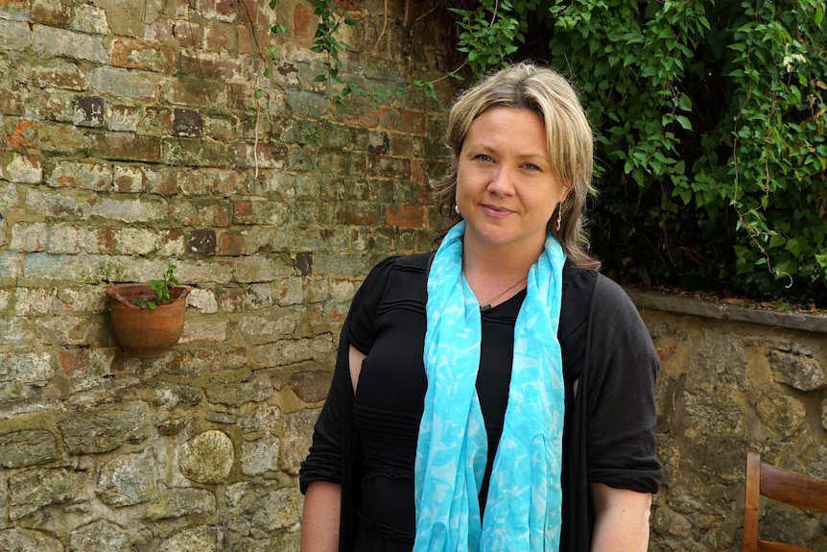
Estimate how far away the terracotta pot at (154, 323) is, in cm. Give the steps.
Edge pixels: (105, 292), (190, 292)
Actual span ≈ 31.4 cm
Span in pixels = 190 - 105 = 85 px
Focal length ≈ 830 px
Depth = focal length · actual span / span in pixels = 830 · 31.4 / 85 = 306.6 cm
